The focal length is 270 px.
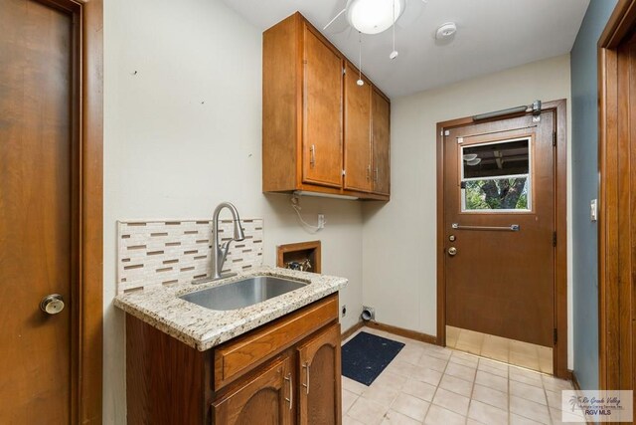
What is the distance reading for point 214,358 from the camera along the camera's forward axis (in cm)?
78

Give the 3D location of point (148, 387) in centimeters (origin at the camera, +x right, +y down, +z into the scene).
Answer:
(-62, 64, 98)

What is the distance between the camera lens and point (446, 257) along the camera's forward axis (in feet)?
7.84

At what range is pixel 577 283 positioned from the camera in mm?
1783

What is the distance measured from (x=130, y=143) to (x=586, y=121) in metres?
2.41

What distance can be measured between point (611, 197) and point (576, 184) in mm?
688

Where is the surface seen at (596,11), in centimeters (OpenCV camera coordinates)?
(143, -103, 136)

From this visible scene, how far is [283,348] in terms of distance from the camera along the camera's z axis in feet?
3.29

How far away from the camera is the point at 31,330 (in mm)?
920

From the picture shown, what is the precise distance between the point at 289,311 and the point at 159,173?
847 mm

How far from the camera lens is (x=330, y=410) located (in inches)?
49.6

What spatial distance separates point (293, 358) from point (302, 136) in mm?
1139

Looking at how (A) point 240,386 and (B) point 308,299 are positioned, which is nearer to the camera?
(A) point 240,386

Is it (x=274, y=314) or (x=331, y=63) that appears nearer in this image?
(x=274, y=314)

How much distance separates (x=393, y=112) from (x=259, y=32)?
1.51 meters

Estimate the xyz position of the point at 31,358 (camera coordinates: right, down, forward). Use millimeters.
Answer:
(-988, 503, 915)

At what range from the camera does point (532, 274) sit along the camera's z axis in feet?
6.77

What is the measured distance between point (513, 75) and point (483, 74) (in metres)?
0.21

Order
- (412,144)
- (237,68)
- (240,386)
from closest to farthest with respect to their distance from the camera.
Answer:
(240,386)
(237,68)
(412,144)

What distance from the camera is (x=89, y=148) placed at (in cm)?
100

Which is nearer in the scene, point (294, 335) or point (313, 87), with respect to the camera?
point (294, 335)

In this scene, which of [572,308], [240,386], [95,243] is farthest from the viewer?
[572,308]

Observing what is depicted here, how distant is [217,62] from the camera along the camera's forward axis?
1.45m
